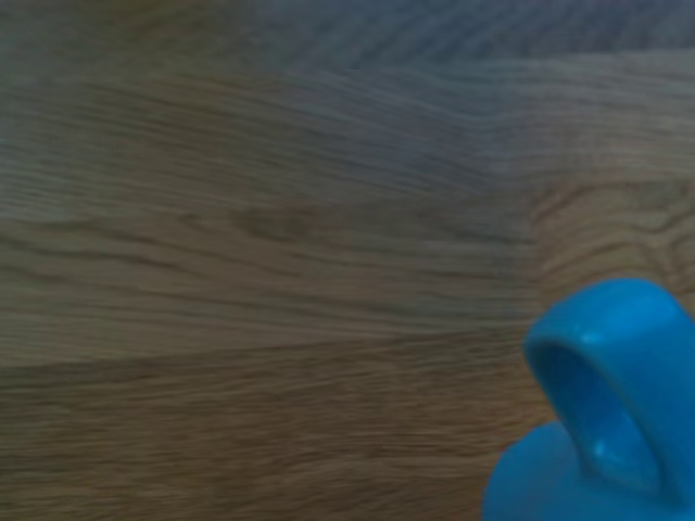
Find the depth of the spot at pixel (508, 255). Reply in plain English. From the look of it, the spot at pixel (508, 255) is 9.9 inches from the camera.
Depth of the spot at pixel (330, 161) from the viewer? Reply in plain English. The camera sees the spot at pixel (330, 161) at a depth of 9.9 inches.
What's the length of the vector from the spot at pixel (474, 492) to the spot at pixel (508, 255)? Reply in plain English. Measured point to point, the spot at pixel (474, 492) and the spot at pixel (508, 255) are 3.5 inches apart.
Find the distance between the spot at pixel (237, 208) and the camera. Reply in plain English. The spot at pixel (237, 208) has a depth from the camera of 9.7 inches.
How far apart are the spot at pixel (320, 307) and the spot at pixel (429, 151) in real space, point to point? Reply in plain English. A string stretched from the spot at pixel (320, 307) to the spot at pixel (429, 151) would measure 2.9 inches.
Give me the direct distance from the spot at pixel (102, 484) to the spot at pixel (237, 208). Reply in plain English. The real-world distance between the spot at pixel (102, 484) and the spot at pixel (237, 208) is approximately 4.3 inches.
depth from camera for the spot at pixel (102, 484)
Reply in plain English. The camera's distance to the spot at pixel (102, 484) comes out to 9.1 inches.
